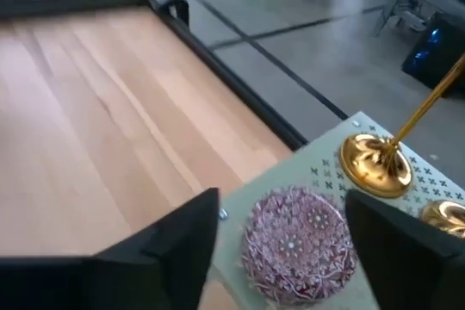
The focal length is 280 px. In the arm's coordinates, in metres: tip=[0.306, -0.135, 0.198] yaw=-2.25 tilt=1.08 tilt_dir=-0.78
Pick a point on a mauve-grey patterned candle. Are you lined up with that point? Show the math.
Mauve-grey patterned candle: at (298, 251)
Spot straight below the gripper: (263, 246)
Error right in the picture ≈ 0.017 m
Error up in the picture ≈ -0.002 m
Picture right, in the arm's axes = (cos(yaw), sin(yaw)) = (cos(-2.25), sin(-2.25)) = (-0.628, -0.778)
Picture up, in the arm's axes = (-sin(yaw), cos(yaw)) = (0.778, -0.628)
Move = error right × picture right + error up × picture up = 0.017 × (-0.628, -0.778) + (-0.002) × (0.778, -0.628) = (-0.012, -0.012) m
Target = tip + move = (0.306, -0.135) + (-0.012, -0.012) = (0.294, -0.147) m
Length of the move = √((-0.012)² + (-0.012)²) = 0.017 m
Lined up (within 0.02 m)? 0.017 < 0.02, so yes
